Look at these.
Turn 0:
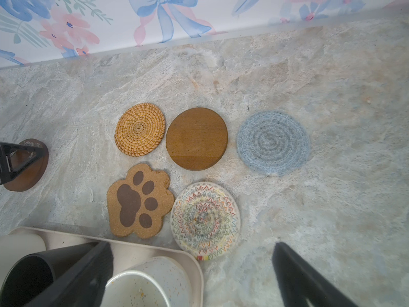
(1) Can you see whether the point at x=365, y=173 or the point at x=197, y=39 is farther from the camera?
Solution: The more distant is the point at x=197, y=39.
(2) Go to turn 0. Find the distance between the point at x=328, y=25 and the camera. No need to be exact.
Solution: Maybe 0.34 meters.
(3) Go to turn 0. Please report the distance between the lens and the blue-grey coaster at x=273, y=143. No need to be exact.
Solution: The depth is 0.28 meters.
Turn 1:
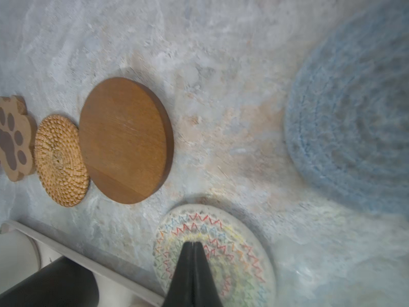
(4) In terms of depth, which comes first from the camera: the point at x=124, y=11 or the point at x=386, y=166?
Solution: It looks like the point at x=386, y=166 is nearer.
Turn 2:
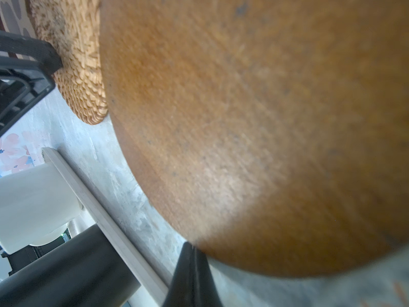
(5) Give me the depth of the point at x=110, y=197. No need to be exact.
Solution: 0.16 meters.
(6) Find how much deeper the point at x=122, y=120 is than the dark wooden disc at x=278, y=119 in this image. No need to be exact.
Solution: Estimated 0.04 meters.
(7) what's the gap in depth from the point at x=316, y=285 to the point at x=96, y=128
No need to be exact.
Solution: Around 0.07 meters, I think.
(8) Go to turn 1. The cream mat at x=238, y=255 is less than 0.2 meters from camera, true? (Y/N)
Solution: Y.
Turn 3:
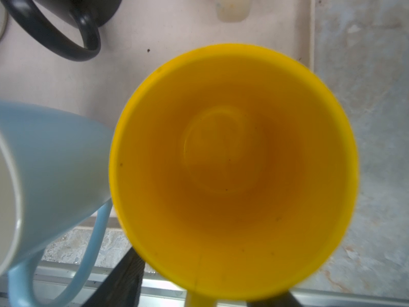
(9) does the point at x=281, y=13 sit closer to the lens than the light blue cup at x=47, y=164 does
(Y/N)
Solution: N.
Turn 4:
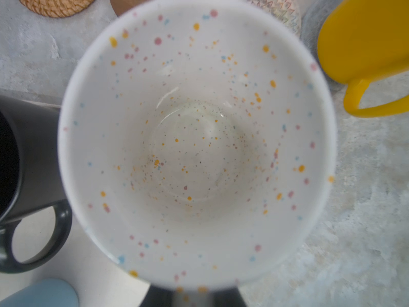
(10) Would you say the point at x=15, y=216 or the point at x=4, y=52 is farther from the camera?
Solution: The point at x=4, y=52 is the more distant one.
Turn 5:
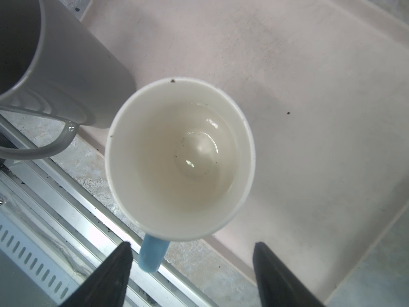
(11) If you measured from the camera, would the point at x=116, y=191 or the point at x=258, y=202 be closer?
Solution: That's the point at x=116, y=191.
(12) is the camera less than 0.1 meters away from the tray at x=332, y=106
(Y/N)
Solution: N.
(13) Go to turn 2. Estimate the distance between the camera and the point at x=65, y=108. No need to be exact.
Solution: That's 0.16 meters.
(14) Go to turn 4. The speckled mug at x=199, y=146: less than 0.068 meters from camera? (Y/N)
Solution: N.
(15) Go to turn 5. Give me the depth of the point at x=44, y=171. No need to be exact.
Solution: I'd estimate 0.21 meters.
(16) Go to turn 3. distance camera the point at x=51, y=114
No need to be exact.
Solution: Close to 0.10 meters.
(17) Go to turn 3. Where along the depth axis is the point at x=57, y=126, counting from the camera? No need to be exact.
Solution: Close to 0.09 meters.
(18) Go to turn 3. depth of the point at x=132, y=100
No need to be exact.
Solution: 0.06 meters.
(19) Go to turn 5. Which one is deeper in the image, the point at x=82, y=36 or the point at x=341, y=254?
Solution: The point at x=341, y=254 is farther.
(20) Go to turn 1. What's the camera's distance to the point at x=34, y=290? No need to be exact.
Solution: 0.17 meters from the camera.
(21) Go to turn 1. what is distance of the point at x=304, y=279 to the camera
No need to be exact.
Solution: Estimated at 0.12 meters.
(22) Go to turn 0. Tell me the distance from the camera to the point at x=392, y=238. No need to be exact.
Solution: It's roughly 0.23 meters from the lens.
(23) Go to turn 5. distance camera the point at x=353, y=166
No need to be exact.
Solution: 0.19 meters or so.
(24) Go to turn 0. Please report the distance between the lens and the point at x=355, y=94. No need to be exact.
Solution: The camera is 0.29 meters from the point at x=355, y=94.
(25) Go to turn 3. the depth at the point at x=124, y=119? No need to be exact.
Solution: The depth is 0.06 meters.
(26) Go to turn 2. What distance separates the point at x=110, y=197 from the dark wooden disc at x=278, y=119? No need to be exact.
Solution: roughly 0.17 meters
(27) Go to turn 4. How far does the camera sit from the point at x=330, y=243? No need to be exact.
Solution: About 0.21 meters.
